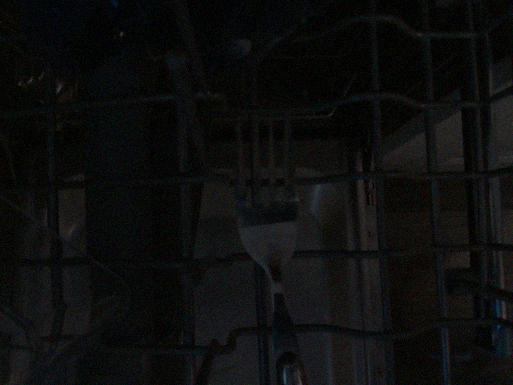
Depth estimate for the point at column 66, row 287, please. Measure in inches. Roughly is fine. about 7 inches
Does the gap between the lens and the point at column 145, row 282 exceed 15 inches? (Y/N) N
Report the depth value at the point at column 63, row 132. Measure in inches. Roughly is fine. about 22 inches
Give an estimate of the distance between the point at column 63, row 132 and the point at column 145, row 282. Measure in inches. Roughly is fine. about 16 inches
